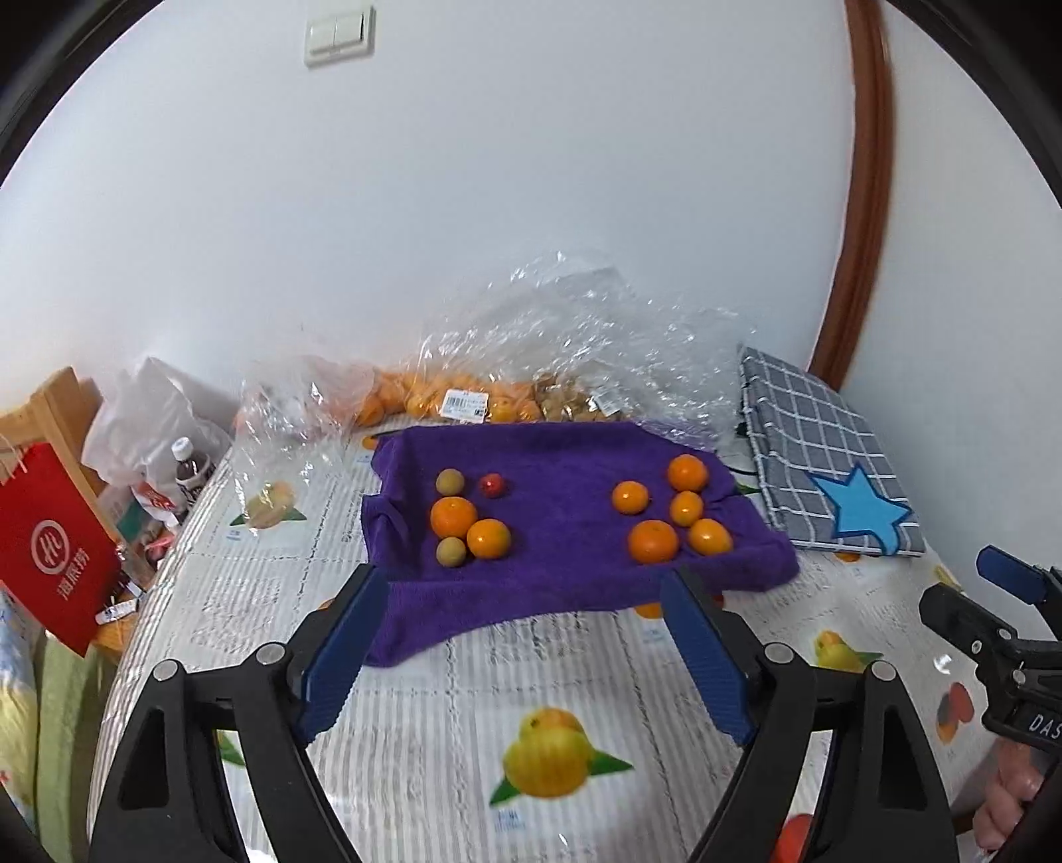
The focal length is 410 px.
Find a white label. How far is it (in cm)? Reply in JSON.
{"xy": [465, 403], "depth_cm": 49.5}
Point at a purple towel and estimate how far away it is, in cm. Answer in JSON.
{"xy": [571, 585], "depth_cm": 27.4}
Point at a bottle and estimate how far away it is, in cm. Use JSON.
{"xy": [190, 465], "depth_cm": 40.1}
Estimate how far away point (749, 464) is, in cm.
45.5
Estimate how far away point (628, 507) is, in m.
0.367
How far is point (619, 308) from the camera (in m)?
0.465
